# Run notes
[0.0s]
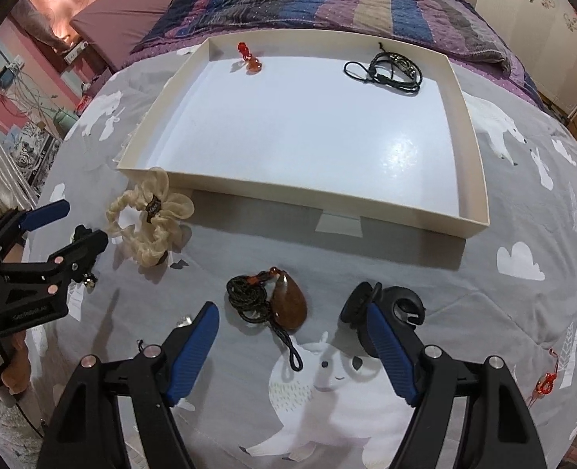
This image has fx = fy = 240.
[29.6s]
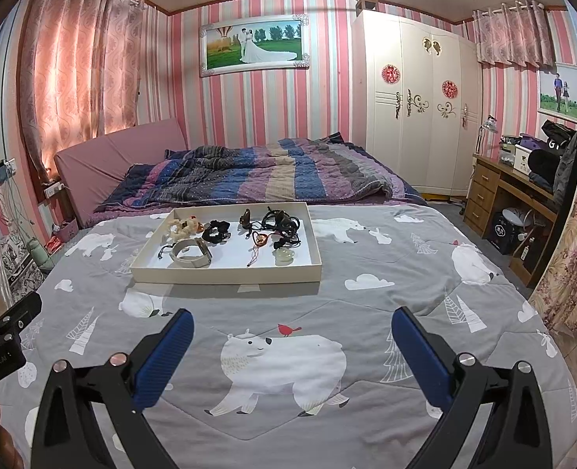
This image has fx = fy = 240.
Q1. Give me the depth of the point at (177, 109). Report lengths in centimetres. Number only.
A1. 265.3

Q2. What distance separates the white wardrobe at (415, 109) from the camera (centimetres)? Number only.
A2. 210.1

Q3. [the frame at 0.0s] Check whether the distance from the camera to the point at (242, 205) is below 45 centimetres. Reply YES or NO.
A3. YES

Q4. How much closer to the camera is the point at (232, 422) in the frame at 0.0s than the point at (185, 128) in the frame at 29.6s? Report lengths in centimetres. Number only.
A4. 264.9

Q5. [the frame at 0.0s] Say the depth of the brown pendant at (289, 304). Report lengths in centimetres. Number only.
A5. 15.8

